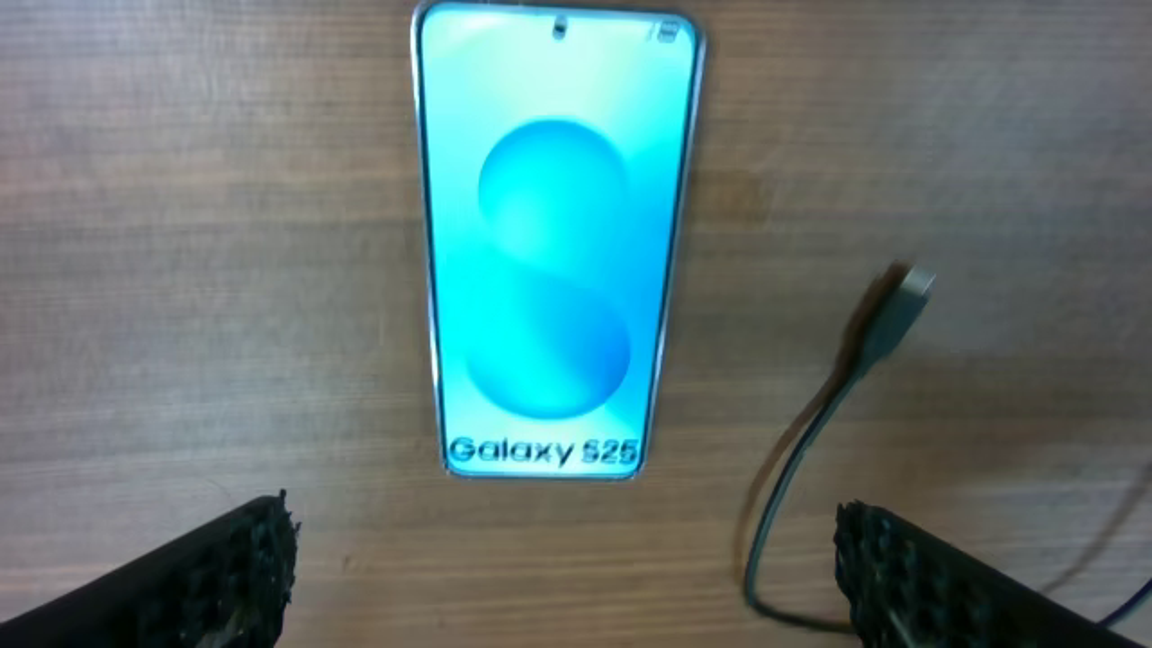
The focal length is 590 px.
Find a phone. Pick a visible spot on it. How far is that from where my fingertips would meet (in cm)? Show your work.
Where the fingertips would meet: at (571, 532), depth: about 9.5 cm
Phone: at (558, 87), depth: about 14.4 cm
Forward = object depth - fingertip depth = 14.4 - 9.5 = 4.9 cm
Right of the fingertips: about -0.4 cm
Down from the fingertips: about -9.3 cm
Total distance = sqrt(forward^2 + right^2 + down^2) = sqrt(4.9^2 + (-0.4)^2 + (-9.3)^2) = 10.5 cm
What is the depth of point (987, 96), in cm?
16.0
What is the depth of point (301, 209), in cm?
16.2
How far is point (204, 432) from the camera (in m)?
0.194
